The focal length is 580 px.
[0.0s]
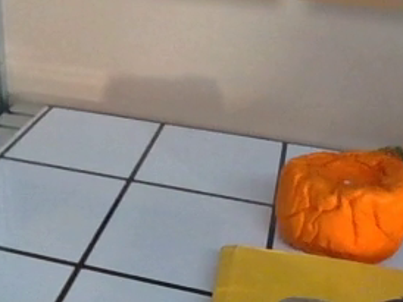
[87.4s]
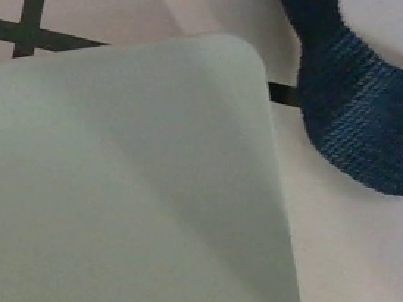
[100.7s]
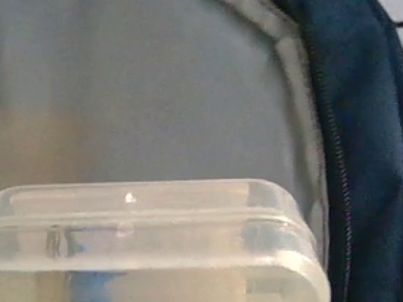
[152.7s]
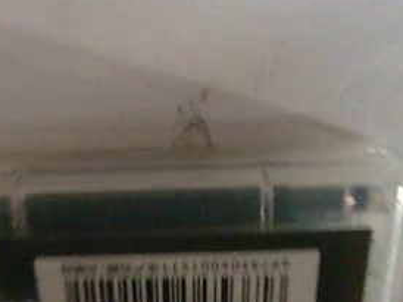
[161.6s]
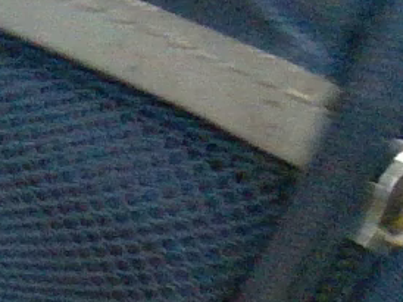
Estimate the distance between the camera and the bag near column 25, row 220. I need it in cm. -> 9.1
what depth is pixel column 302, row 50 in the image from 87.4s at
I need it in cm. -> 12.5
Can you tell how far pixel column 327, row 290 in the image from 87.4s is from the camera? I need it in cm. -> 12.4
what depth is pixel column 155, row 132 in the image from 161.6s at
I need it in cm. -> 8.6
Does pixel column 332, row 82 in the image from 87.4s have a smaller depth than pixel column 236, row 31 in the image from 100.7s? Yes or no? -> yes
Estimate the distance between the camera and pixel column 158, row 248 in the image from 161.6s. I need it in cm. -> 8.2
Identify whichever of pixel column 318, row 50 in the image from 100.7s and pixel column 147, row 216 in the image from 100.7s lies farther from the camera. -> pixel column 318, row 50 in the image from 100.7s
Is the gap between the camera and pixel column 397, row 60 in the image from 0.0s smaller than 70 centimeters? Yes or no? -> yes
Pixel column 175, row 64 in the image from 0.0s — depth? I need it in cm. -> 50.4
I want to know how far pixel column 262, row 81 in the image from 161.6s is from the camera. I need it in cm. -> 8.1
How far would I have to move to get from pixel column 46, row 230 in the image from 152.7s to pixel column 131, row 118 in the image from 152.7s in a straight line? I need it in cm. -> 1.8
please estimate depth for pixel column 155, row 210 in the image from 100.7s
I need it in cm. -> 6.6
